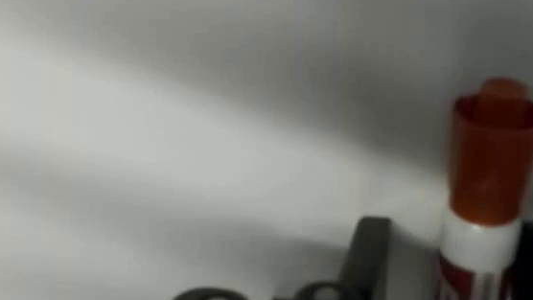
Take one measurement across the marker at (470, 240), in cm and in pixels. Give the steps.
True span ≈ 1.6 cm
Opposite edges: (441, 235), (515, 250)
Span in pixels = √((515 - 441)² + (250 - 235)²) = 76 px
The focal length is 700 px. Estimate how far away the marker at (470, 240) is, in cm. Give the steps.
Distance from the camera = focal length × true span / span in pixels = 700 × 1.6 / 76 = 14.7 cm
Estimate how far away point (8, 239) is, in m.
0.169
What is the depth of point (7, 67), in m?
0.145
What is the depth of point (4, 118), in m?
0.151
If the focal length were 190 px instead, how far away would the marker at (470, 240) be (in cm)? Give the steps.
Distance from the camera = focal length × true span / span in pixels = 190 × 1.6 / 76 = 4.0 cm
